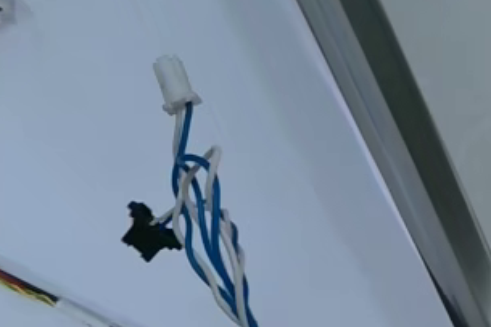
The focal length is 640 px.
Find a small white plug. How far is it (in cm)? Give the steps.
Location: (174, 84)
Edges: (159, 58), (184, 108)
Size in the image = sqrt((184 - 159)^2 + (108 - 58)^2) = 56 px
Real size: about 2.1 cm
Distance from the camera = focal length * real size / size in the image = 640 * 2.1 / 56 = 24.0 cm
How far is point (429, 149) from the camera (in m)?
0.22
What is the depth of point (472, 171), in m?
0.25
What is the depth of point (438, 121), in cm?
24.5
